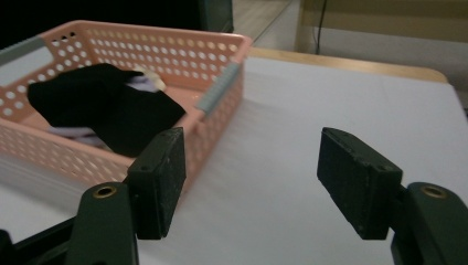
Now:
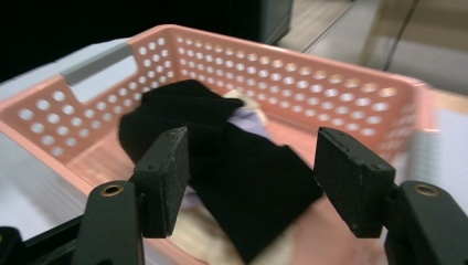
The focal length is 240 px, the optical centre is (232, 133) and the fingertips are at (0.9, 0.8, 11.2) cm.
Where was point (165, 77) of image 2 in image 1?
[82, 65]
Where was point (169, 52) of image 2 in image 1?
[82, 43]
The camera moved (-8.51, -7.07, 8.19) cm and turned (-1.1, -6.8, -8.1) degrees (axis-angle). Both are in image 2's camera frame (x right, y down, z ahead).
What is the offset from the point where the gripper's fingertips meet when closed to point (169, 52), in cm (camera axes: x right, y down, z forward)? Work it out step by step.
In image 1: (82, 43)
Lens distortion: small
Corrected for the turn = (82, 43) rotated by (1.1, 6.8, 8.1) degrees = (131, 26)
Shift in x = 131 - 169 = -38 px
Pixels from centre = 131 - 232 = -101 px
Depth = (focal length * move right - pixels from centre * move ahead) / shift = (240 * (-8.51) - (-101) * 8.19) / (-38) = (-2042.4 - (-827.19)) / (-38) = -1215.21 / (-38) = 32.0 cm
Right of the camera = (x - centre x) * depth / focal length = (169 - 232) * 32.0 / 240 = -8.4 cm
Down from the camera = (y - centre y) * depth / focal length = (52 - 133) * 32.0 / 240 = -10.8 cm
From the fingertips = (right, down, depth) - fingertips = (-8.4, -10.8, 32.0) - (0.9, 0.8, 11.2) = (-9.3, -11.6, 20.8) cm
Between the fingers? no
